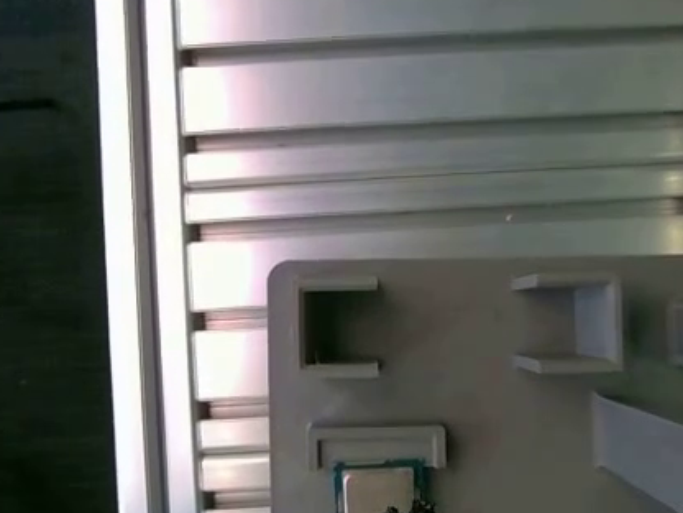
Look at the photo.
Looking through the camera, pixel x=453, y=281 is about 28 cm away.
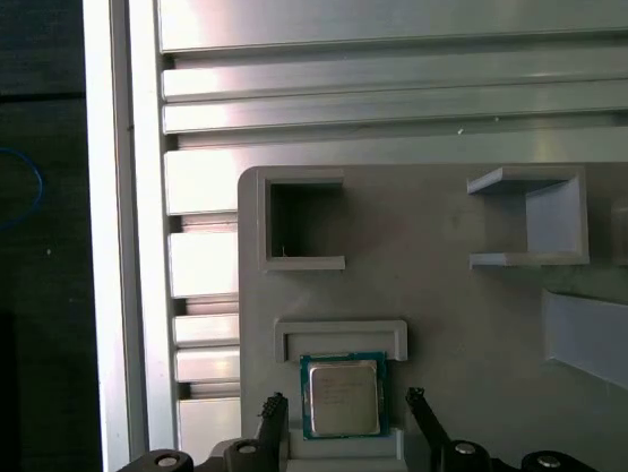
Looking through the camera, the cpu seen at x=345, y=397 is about 19 cm away.
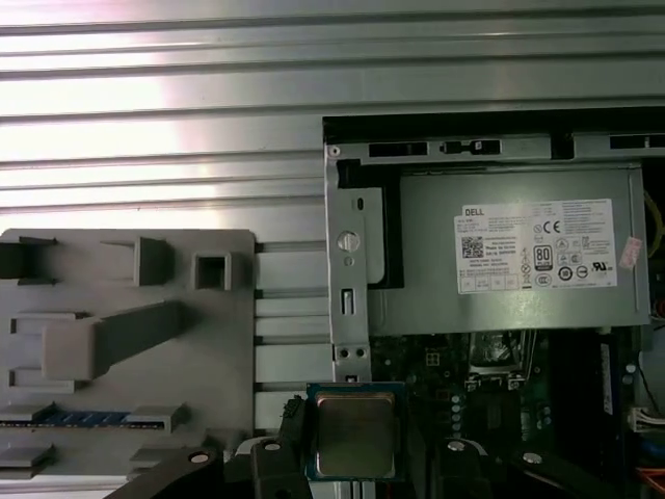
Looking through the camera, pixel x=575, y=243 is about 20 cm away.
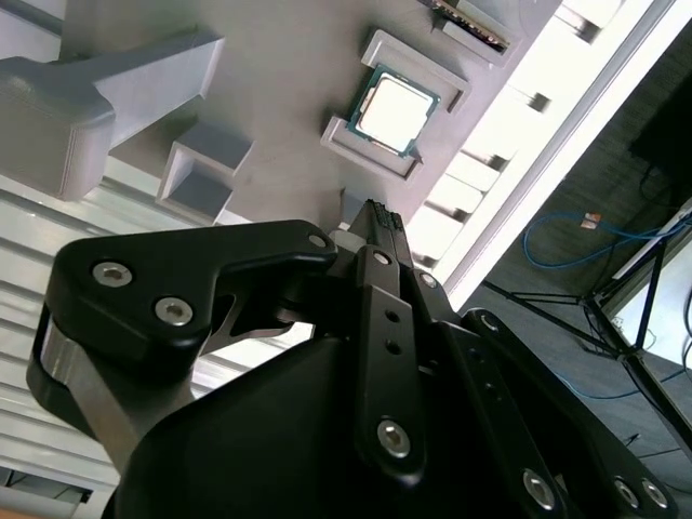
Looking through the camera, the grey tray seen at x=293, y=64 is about 23 cm away.
